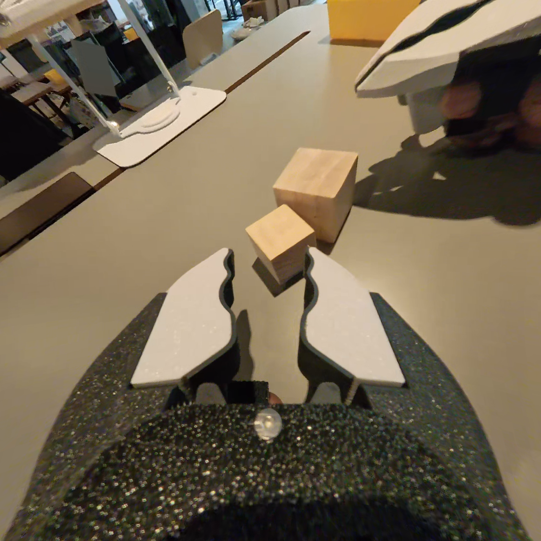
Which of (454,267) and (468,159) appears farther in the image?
(468,159)

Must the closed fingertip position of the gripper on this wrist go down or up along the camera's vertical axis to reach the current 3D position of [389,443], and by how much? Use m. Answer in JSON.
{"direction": "down", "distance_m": 0.046}

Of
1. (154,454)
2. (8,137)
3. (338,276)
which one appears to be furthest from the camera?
(8,137)

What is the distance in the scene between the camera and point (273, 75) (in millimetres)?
405

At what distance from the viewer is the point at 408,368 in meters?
0.07

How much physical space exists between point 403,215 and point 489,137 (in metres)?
0.10

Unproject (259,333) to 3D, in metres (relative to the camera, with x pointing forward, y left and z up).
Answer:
(0.171, 0.009, -0.048)

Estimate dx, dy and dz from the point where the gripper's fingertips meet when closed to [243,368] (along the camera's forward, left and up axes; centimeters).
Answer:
(1.7, 1.9, -7.9)

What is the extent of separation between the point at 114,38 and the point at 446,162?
3692 millimetres

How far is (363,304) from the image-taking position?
8.9 centimetres

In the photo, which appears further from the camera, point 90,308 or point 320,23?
point 320,23

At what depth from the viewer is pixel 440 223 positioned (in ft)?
0.61

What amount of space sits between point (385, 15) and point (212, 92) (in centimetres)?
30.0

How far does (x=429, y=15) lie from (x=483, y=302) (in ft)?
0.60

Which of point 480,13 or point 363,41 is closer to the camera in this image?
point 480,13

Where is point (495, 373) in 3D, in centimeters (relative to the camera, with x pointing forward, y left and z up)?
(12.9, -12.8, -5.8)

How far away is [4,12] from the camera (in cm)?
26.3

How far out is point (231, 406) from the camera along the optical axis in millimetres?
53

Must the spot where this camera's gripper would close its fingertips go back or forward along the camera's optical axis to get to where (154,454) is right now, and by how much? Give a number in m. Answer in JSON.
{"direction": "back", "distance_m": 0.099}

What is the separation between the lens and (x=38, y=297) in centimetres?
24.3

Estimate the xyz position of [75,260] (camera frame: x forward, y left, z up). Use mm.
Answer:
(262, 226, 11)

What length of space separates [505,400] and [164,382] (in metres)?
0.17

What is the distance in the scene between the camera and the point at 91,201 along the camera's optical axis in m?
0.32

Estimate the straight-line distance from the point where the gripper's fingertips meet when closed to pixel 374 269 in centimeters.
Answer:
8.8

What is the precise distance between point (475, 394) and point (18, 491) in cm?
29.3

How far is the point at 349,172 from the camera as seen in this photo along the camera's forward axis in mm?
169

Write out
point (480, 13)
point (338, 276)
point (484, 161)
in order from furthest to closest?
1. point (484, 161)
2. point (480, 13)
3. point (338, 276)
